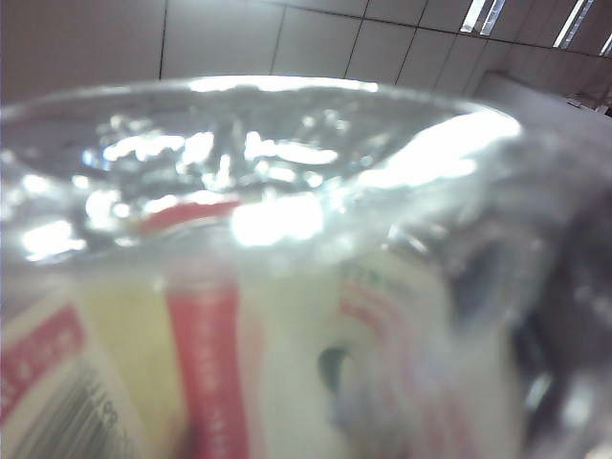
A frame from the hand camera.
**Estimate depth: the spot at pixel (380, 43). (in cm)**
228.4 cm

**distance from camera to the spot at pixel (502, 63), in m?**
3.431 m

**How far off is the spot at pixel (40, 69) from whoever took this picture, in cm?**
112.8 cm

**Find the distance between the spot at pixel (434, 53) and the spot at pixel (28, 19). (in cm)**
226.9 cm

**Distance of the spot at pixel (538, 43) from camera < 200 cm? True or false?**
false

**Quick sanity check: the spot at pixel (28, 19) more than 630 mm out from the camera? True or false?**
true

